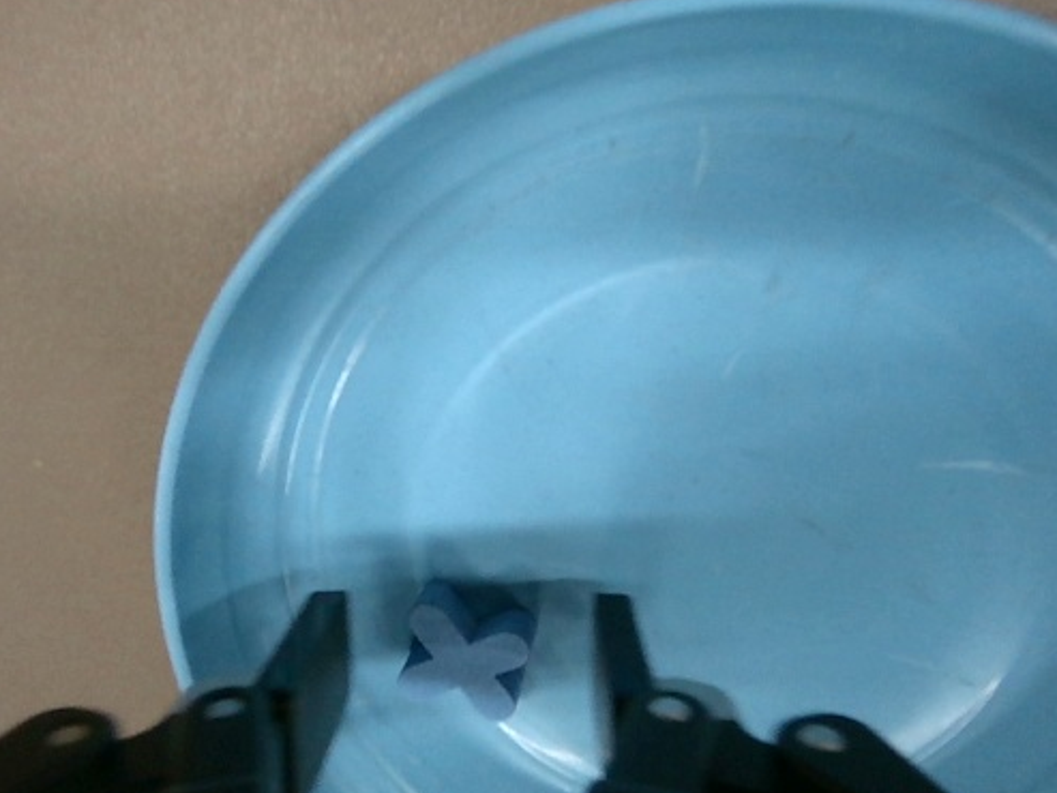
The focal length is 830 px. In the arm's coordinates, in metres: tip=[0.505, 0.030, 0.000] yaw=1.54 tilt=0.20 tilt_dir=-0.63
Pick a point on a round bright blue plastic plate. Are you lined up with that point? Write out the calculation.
Round bright blue plastic plate: at (762, 311)
Going straight down, the gripper lands at: (467, 668)
Error right in the image ≈ 0.054 m
Error up in the image ≈ 0.072 m
Image right, in the arm's axes = (cos(yaw), sin(yaw)) = (cos(1.54), sin(1.54)) = (0.031, 1.000)
Image up, in the arm's axes = (-sin(yaw), cos(yaw)) = (-1.000, 0.031)
Move = error right × image right + error up × image up = 0.054 × (0.031, 1.000) + 0.072 × (-1.000, 0.031) = (-0.070, 0.056) m
Goal = tip + move = (0.505, 0.030) + (-0.070, 0.056) = (0.435, 0.086) m
Distance to move = √((-0.070)² + 0.056²) = 0.090 m
Lined up (within 0.02 m)? 0.090 ≥ 0.02, so no
